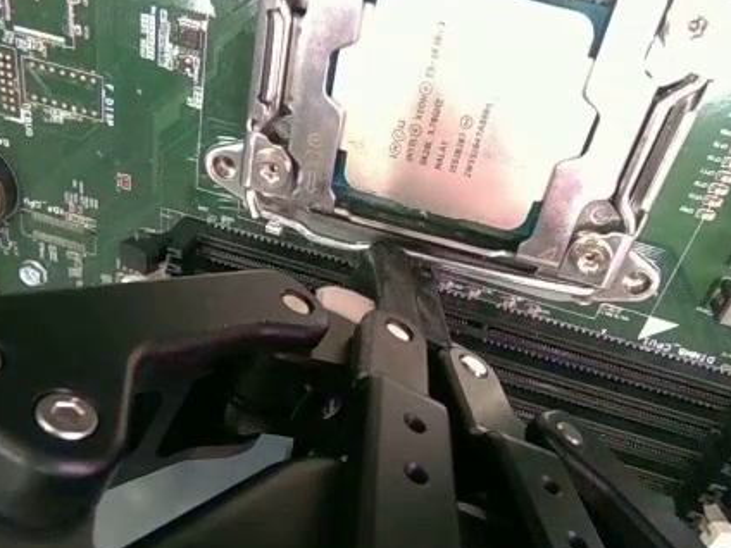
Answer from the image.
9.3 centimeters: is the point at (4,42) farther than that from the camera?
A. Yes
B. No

A. Yes

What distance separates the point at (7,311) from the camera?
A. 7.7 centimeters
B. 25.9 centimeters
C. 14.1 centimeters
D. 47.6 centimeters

A. 7.7 centimeters

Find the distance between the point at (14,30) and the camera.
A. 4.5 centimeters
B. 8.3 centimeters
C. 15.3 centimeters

C. 15.3 centimeters

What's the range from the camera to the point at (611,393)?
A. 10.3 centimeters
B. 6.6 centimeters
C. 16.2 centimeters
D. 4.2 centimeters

C. 16.2 centimeters

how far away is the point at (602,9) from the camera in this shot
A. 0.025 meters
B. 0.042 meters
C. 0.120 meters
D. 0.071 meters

C. 0.120 meters

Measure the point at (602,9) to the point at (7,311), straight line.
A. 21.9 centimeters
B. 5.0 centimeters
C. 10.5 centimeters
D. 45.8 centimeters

C. 10.5 centimeters

